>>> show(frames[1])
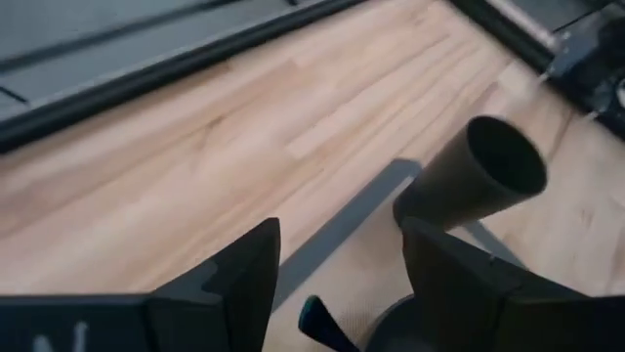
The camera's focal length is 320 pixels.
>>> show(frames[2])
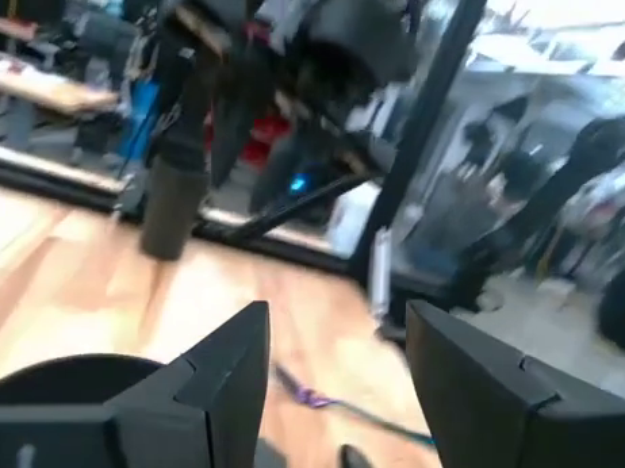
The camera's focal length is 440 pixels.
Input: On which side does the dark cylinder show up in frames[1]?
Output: right
